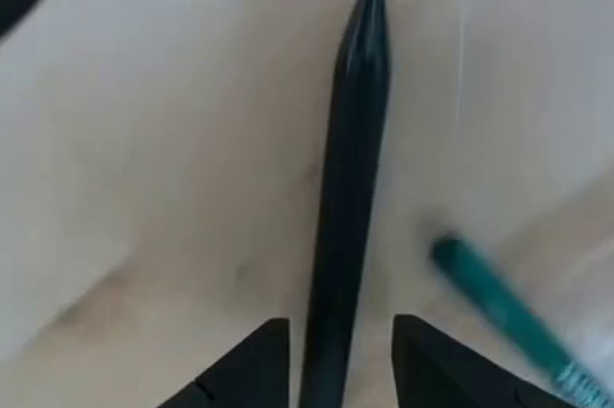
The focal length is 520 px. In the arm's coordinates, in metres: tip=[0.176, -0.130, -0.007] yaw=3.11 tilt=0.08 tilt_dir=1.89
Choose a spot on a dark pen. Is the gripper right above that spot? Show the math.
Dark pen: at (334, 264)
Where the gripper would land: (344, 340)
Offset right in the image ≈ -0.003 m
Offset up in the image ≈ 0.017 m
Image right, in the arm's axes = (cos(yaw), sin(yaw)) = (cos(3.11), sin(3.11)) = (-1.000, 0.032)
Image up, in the arm's axes = (-sin(yaw), cos(yaw)) = (-0.032, -1.000)
Move = offset right · image right + offset up · image up = -0.003 · (-1.000, 0.032) + 0.017 · (-0.032, -1.000) = (0.002, -0.017) m
Target = tip + move = (0.176, -0.130) + (0.002, -0.017) = (0.178, -0.147) m
Length of the move = √(0.002² + (-0.017)²) = 0.017 m
Lined up (within 0.02 m)? 0.017 < 0.02, so yes
